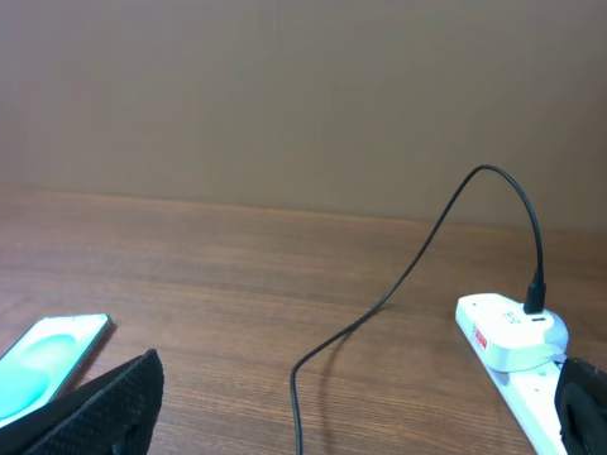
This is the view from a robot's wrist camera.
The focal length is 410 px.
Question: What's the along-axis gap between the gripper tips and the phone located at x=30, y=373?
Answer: 174 mm

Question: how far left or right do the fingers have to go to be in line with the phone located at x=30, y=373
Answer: Left: 266 mm

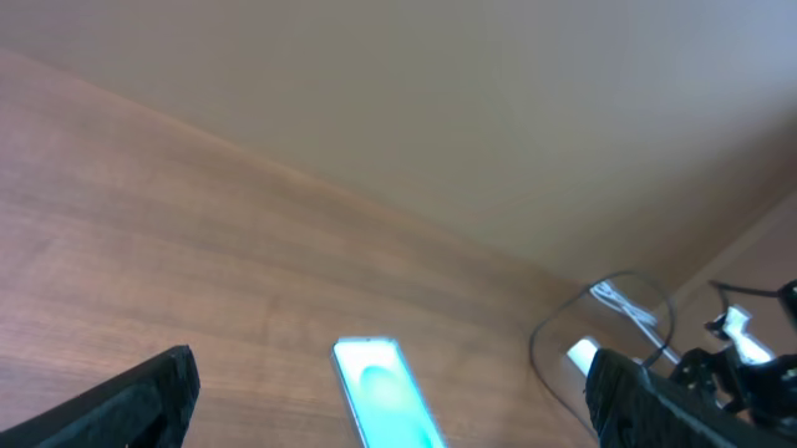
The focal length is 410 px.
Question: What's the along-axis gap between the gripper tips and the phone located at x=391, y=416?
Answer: 150 mm

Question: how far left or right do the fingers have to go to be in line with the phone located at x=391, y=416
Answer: Left: 5 mm

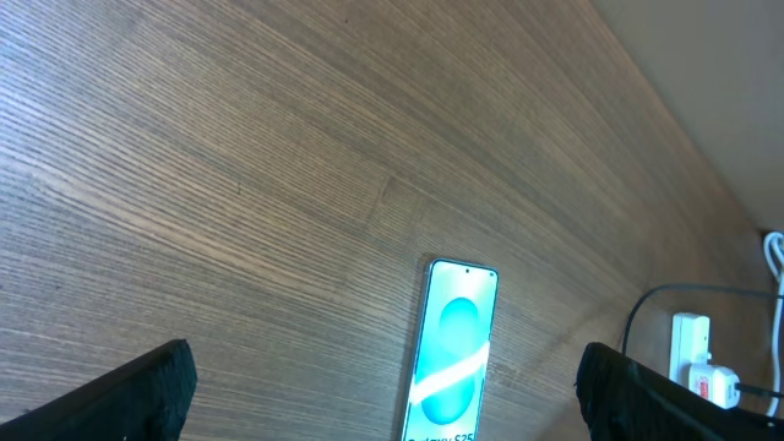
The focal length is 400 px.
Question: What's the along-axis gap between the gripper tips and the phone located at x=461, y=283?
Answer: 179 mm

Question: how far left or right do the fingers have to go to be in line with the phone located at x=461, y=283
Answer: Right: 52 mm

